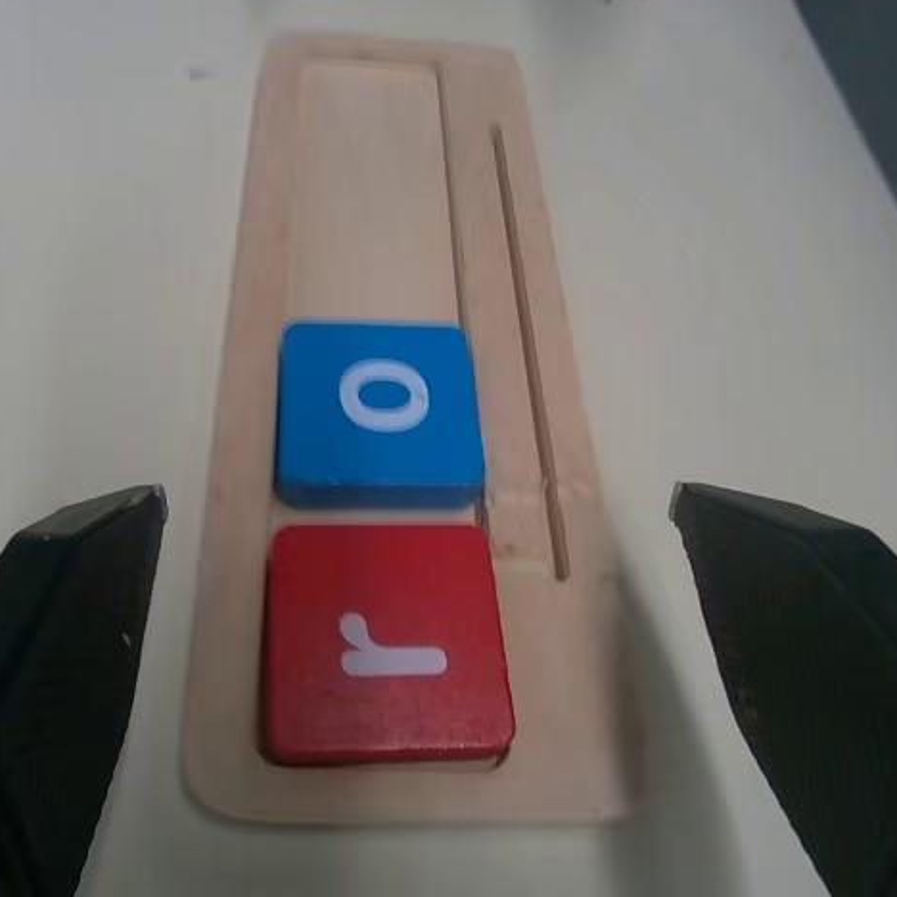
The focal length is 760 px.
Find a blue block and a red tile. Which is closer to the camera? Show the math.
Blue block: pixel (378, 403), depth ≈ 12.5 cm
Red tile: pixel (416, 685), depth ≈ 10.0 cm
Depths: 10.0 < 12.5
Closer to the camera: red tile
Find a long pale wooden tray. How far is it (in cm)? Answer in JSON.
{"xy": [393, 202], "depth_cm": 17.1}
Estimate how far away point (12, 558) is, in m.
0.072
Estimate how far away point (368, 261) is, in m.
0.160
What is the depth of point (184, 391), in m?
0.143
